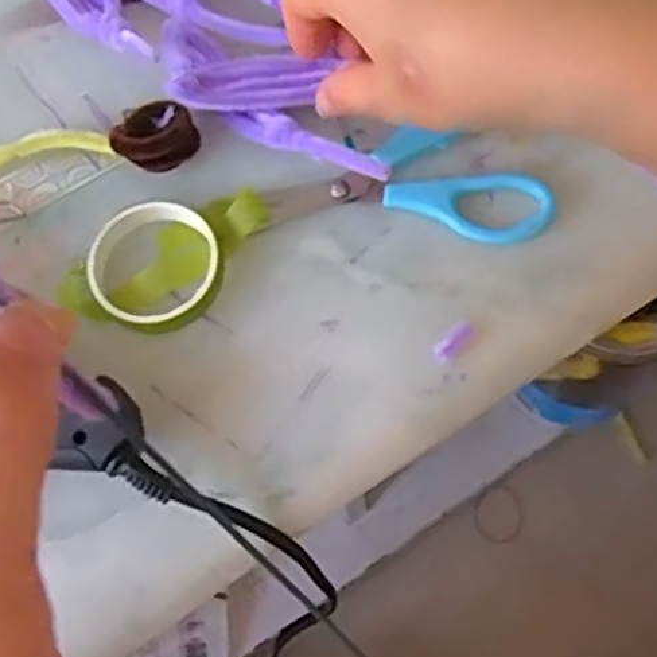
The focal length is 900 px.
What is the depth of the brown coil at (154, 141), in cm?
35.9
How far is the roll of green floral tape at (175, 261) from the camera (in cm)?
34.2
